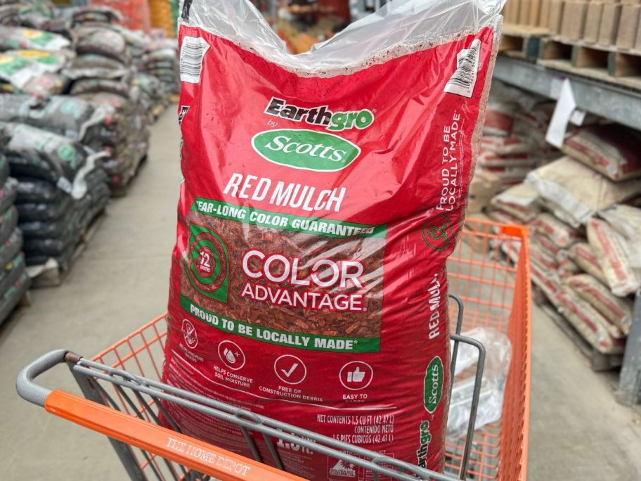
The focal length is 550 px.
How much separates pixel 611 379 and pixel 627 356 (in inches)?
8.9

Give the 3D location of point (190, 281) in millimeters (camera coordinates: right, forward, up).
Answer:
(-232, 986, -73)

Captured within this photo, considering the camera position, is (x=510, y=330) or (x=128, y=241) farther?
(x=128, y=241)

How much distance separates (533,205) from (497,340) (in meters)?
1.52

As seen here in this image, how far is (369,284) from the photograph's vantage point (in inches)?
34.7

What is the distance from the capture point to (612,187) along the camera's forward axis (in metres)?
2.35

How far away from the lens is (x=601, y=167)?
2.34m

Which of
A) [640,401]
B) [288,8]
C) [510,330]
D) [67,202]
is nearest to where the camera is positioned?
[510,330]

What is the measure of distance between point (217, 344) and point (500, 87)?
305 centimetres

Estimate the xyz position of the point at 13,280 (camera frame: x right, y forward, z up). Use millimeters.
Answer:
(-1412, 2551, -186)

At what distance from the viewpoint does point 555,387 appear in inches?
86.3

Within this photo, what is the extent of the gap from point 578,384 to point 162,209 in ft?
9.62

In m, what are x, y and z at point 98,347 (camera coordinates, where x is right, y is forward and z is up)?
(-0.98, 2.45, -0.47)

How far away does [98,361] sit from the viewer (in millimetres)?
1161

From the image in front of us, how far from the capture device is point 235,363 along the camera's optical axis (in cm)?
94

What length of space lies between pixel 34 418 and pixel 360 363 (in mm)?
1656

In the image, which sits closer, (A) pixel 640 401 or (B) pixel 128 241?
(A) pixel 640 401

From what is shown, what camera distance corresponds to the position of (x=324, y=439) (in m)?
0.73

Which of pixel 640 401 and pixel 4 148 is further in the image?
pixel 4 148

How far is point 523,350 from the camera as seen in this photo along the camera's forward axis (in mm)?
1170

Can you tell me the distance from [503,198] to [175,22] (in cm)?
917

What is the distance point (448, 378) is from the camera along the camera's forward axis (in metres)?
1.01

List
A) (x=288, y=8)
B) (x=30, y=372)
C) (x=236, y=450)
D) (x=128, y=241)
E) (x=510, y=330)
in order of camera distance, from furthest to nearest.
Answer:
1. (x=288, y=8)
2. (x=128, y=241)
3. (x=510, y=330)
4. (x=236, y=450)
5. (x=30, y=372)
